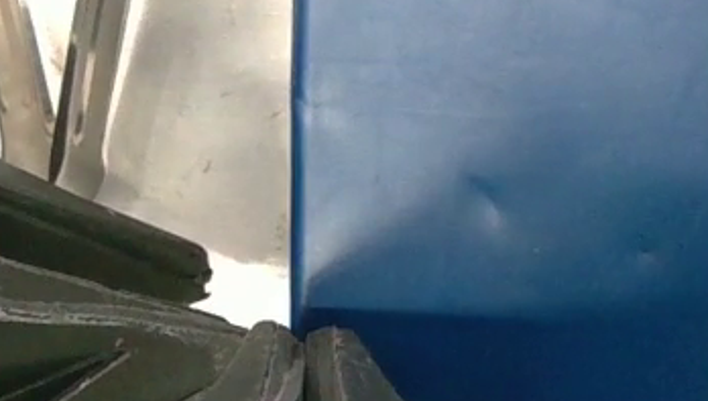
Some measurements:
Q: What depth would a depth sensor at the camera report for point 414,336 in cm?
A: Measured from the camera, point 414,336 is 14 cm away.
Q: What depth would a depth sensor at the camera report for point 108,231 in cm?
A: Measured from the camera, point 108,231 is 20 cm away.
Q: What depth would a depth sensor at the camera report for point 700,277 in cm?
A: Measured from the camera, point 700,277 is 13 cm away.
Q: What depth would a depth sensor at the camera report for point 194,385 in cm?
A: Measured from the camera, point 194,385 is 19 cm away.
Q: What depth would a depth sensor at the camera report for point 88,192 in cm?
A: Measured from the camera, point 88,192 is 25 cm away.
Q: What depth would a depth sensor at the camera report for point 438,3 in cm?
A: Measured from the camera, point 438,3 is 13 cm away.
